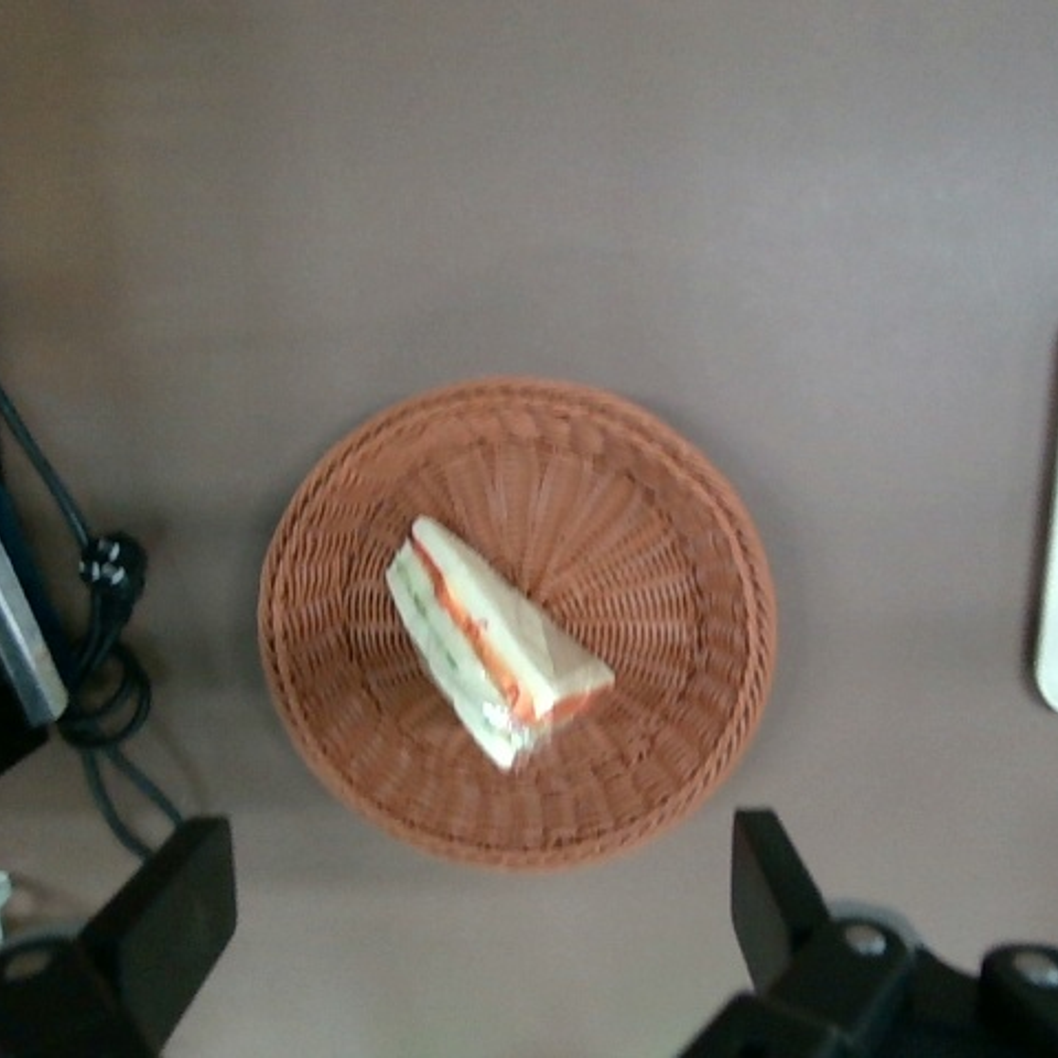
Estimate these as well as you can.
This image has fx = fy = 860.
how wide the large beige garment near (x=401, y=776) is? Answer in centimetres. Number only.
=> no large beige garment visible
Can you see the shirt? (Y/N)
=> N
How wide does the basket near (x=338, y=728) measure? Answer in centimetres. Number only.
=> 29.2
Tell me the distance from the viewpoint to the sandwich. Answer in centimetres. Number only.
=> 43.8
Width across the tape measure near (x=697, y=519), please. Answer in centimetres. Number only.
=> not in the image
